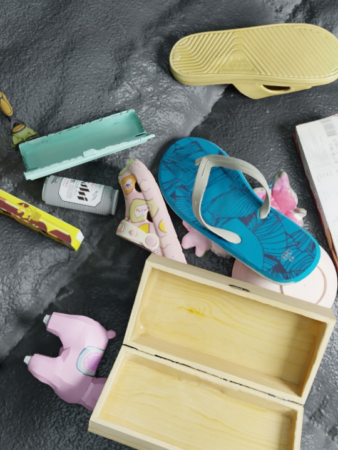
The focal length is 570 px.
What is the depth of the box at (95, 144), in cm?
82.9
